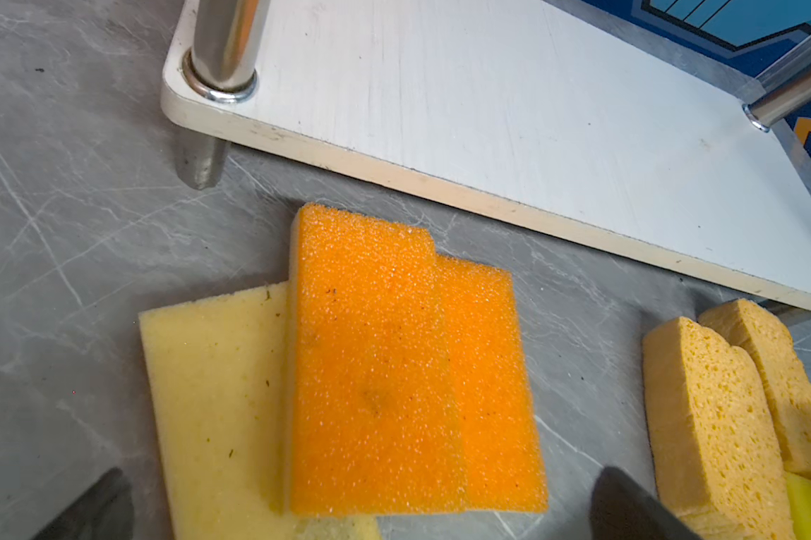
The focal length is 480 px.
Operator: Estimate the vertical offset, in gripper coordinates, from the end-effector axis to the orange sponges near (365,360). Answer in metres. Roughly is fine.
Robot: Down by 0.04 m.
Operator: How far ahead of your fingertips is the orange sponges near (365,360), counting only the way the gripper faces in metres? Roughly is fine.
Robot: 0.09 m.
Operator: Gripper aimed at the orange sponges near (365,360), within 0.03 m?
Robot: No.
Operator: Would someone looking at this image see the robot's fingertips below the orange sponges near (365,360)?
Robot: Yes.
